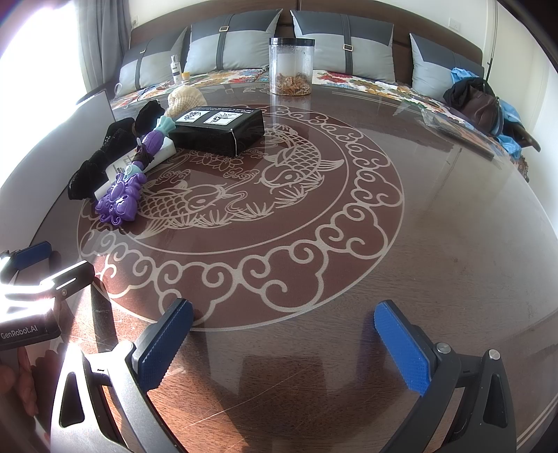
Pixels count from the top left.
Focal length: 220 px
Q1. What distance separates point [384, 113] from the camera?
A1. approximately 30.6 centimeters

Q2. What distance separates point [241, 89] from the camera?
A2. approximately 37.4 centimeters

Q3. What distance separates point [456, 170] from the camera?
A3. approximately 21.1 centimeters

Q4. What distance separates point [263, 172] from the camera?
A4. approximately 18.7 centimeters

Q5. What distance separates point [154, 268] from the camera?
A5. approximately 12.9 centimeters

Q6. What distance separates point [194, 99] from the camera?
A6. approximately 24.0 centimeters

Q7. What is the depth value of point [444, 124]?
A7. approximately 29.7 centimeters

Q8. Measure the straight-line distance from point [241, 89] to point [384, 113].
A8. approximately 29.6 centimeters

